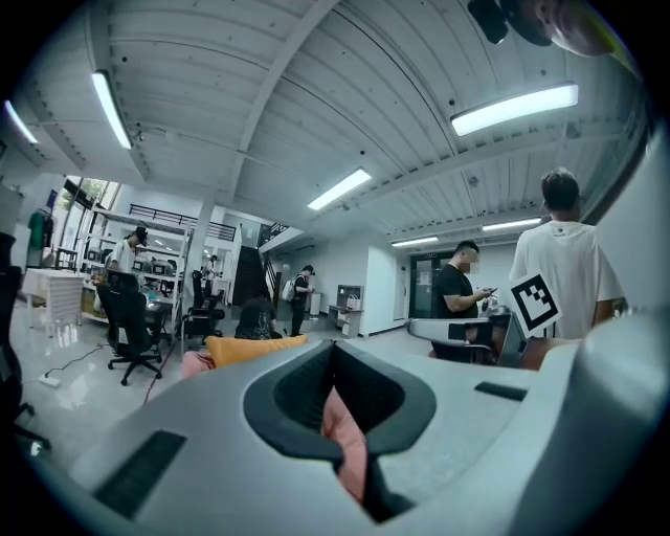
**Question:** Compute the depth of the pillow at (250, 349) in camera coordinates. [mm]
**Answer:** 494 millimetres

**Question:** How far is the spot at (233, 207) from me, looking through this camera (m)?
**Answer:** 2.837 metres

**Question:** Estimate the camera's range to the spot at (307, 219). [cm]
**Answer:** 389.6 centimetres

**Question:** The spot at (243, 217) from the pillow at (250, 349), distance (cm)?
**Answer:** 859.1 centimetres

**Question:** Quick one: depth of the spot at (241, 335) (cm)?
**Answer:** 170.4 centimetres

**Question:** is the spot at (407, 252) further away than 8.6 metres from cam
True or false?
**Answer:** false

